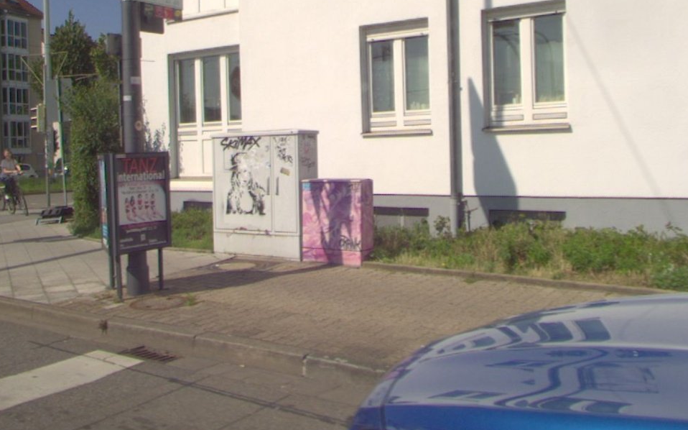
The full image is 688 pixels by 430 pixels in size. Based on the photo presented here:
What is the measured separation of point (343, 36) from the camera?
34.7 ft

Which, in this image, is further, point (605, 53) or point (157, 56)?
point (157, 56)

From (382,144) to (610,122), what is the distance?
10.4 feet

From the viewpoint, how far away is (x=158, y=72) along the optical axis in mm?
12773

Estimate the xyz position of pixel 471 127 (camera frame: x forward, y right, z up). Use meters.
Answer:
(9.68, 1.73, 1.16)

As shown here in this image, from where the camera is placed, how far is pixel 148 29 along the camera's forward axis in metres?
7.02

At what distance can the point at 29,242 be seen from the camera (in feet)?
35.5

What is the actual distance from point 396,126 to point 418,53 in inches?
44.4

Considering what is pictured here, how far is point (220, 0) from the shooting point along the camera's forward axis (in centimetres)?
1209

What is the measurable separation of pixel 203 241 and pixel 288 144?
223 centimetres

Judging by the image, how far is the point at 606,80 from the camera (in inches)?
343

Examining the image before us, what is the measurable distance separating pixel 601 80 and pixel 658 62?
26.1 inches

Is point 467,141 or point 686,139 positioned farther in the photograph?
point 467,141

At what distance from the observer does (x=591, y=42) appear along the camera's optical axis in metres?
8.75

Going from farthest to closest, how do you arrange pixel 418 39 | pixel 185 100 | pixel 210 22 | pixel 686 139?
pixel 185 100 > pixel 210 22 > pixel 418 39 > pixel 686 139

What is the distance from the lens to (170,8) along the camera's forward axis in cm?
695

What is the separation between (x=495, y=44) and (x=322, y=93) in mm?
2761

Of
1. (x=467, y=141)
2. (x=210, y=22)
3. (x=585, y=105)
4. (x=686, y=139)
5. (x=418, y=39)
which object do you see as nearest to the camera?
(x=686, y=139)

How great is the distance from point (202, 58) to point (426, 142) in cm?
477

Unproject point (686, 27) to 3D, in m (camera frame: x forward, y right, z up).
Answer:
(8.21, 3.94, 2.08)

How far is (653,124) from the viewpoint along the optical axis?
8.49 metres

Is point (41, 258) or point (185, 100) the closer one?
point (41, 258)

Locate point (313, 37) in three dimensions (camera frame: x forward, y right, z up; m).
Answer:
(10.87, -0.49, 2.68)
